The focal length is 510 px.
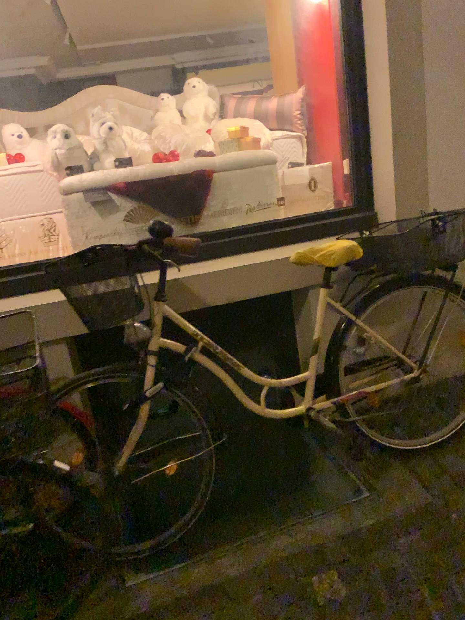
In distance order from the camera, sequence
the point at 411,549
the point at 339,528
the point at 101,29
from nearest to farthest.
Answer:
the point at 411,549, the point at 339,528, the point at 101,29

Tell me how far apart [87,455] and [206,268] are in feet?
2.91

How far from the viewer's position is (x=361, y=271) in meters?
2.02

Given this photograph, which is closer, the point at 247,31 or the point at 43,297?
the point at 43,297

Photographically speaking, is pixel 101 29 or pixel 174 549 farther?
pixel 101 29

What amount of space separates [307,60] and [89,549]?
93.8 inches

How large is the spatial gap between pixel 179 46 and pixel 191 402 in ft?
4.70

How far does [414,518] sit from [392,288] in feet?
2.73

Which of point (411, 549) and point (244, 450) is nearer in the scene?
point (411, 549)

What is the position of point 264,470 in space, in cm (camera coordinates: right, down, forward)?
(14, 69, 214)

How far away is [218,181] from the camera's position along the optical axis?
2336 millimetres

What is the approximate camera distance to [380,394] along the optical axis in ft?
6.78

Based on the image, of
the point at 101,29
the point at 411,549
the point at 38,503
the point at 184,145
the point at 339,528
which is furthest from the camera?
the point at 184,145

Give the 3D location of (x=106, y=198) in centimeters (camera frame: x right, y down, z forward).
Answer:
(-53, -44, 218)

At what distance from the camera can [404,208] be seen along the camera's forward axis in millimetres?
2260

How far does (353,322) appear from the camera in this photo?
1.93 metres

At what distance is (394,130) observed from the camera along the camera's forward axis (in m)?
2.13

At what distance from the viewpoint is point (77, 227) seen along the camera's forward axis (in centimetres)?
216

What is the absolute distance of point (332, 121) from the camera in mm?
2445

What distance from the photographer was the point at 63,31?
1995 millimetres

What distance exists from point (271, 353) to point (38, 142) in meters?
1.37

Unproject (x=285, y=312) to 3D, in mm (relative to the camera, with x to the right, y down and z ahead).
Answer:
(250, 42, 2367)

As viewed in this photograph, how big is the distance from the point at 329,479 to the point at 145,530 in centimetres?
75
